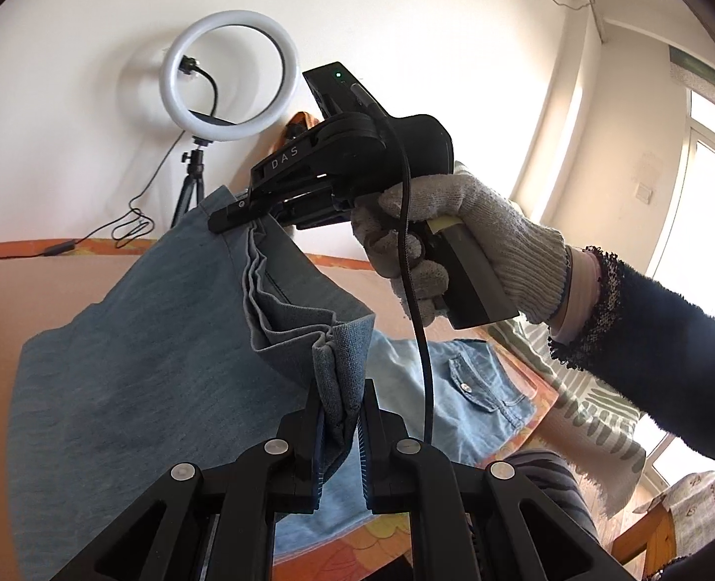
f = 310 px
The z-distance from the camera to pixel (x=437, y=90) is 29.2 inches.
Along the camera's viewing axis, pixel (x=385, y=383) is 14.6 inches out.
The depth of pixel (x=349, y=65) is 22.5 inches.
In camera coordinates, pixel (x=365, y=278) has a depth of 30.8 inches.
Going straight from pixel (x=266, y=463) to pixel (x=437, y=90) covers 38.1 inches.
